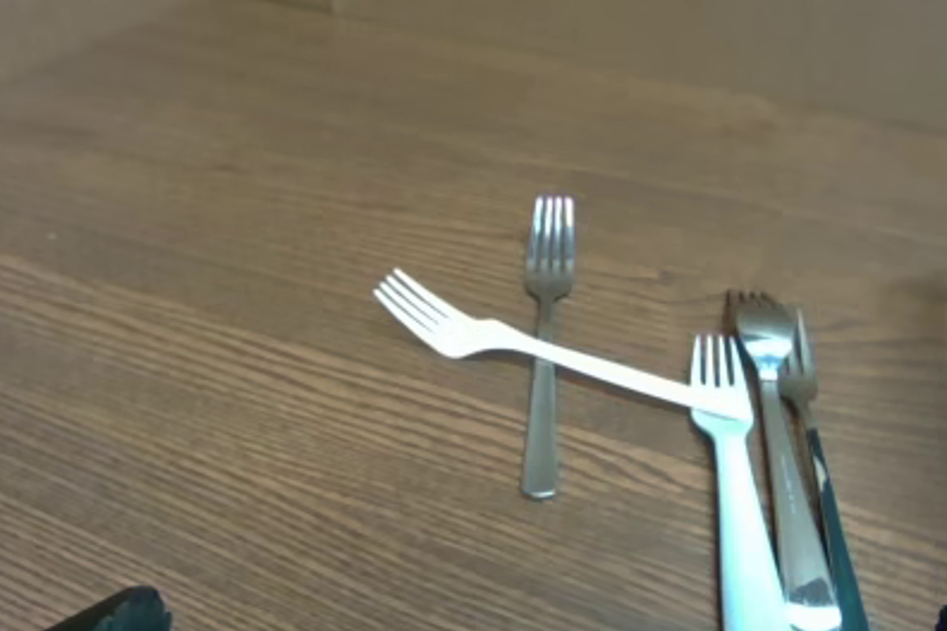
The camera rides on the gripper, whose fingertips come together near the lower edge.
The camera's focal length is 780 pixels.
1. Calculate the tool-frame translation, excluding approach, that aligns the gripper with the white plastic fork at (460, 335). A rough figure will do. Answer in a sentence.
Shift 42 millimetres left and 75 millimetres down.
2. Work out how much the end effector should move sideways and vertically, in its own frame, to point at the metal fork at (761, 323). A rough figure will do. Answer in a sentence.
You'd move 96 millimetres right and 74 millimetres down.
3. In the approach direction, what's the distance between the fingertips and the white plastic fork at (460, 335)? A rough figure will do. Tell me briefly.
Estimated 248 millimetres.
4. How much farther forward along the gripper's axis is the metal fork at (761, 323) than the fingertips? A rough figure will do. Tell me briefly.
Estimated 260 millimetres.
